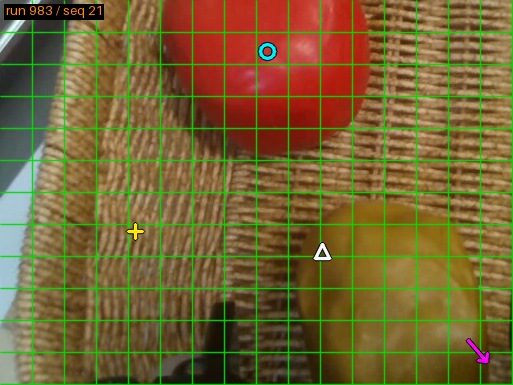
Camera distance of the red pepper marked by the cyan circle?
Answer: 19.6 cm
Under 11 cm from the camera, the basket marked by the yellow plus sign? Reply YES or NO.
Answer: NO
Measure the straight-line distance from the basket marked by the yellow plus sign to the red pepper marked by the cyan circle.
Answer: 8.0 cm
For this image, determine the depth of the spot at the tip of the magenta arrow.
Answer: 18.2 cm
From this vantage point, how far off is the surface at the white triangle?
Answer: 20.3 cm
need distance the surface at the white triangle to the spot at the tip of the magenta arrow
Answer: 5.9 cm
